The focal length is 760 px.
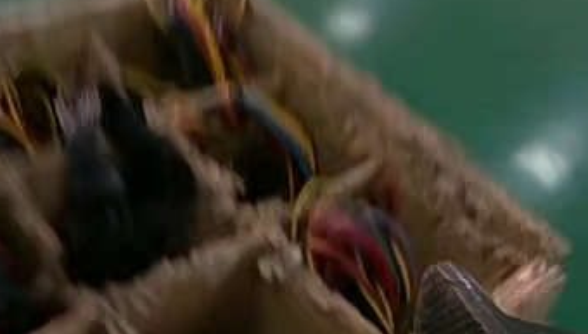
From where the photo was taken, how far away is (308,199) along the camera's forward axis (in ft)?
1.279

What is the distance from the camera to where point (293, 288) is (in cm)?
34.6

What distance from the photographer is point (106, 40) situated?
422 mm

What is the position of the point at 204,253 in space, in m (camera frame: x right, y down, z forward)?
(-0.040, 0.039, 0.336)

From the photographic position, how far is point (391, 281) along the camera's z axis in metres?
0.355

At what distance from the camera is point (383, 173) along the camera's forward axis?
1.373 ft

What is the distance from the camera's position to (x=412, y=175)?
41.1cm

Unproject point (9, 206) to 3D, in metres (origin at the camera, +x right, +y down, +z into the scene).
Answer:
(-0.128, 0.017, 0.325)

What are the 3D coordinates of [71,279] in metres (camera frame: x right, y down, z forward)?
(-0.099, 0.050, 0.325)

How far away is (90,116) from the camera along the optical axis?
1.040 feet

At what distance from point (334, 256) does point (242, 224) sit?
0.147ft

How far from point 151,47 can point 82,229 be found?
0.524 ft

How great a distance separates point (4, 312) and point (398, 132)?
223mm

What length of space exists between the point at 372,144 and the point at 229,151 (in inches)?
3.00

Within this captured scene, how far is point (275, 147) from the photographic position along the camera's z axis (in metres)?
0.403

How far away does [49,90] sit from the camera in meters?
0.385
